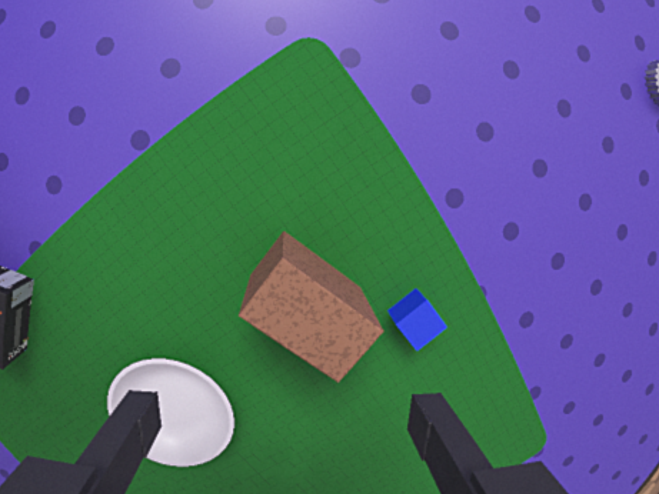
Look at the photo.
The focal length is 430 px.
range to the spot at (308, 242): 0.27 m
the spot at (546, 132) to the block at pixel (416, 319) dist: 0.16 m
estimated depth of the box at pixel (309, 309): 0.20 m
the spot at (643, 350) z-depth: 0.32 m
sensor-to-bowl at pixel (182, 410) distance: 0.28 m
